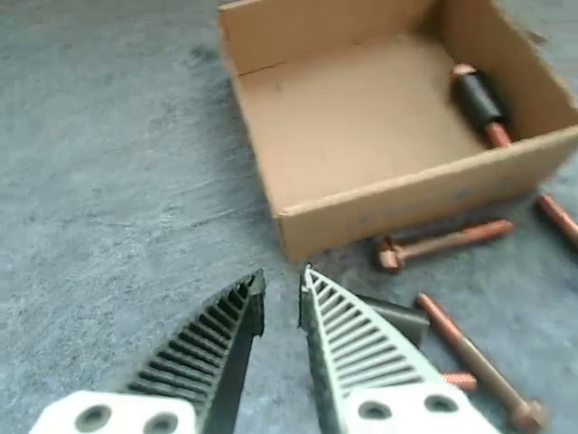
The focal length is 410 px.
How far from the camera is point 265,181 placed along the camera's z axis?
0.19 meters

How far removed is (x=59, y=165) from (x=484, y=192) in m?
0.26

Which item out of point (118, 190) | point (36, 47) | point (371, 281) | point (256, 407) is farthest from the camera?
point (36, 47)

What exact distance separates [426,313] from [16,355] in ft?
0.70

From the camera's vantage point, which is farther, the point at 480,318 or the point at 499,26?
the point at 499,26

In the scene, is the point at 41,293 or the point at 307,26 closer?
the point at 41,293

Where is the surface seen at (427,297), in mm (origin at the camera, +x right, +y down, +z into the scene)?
(69, 41, 205)

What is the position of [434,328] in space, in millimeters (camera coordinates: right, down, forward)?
(72, 55, 202)

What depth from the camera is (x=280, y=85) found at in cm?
27.9

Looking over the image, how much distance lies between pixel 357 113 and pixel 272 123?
55 millimetres

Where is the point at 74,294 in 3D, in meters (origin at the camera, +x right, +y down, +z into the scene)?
(-0.119, 0.043, 0.227)

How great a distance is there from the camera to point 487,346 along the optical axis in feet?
0.65

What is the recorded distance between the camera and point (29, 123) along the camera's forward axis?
0.944 ft

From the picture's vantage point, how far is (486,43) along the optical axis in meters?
0.25

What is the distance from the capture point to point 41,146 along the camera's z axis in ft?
0.91

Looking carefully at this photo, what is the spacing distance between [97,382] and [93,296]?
4.6cm

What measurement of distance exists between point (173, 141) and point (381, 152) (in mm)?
135

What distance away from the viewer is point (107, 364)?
208mm

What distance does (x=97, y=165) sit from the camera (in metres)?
0.27

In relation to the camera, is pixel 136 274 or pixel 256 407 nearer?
pixel 256 407

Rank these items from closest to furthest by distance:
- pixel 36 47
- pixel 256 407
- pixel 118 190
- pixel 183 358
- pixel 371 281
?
pixel 183 358
pixel 256 407
pixel 371 281
pixel 118 190
pixel 36 47

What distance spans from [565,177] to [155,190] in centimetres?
24.2

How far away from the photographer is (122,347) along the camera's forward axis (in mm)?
211
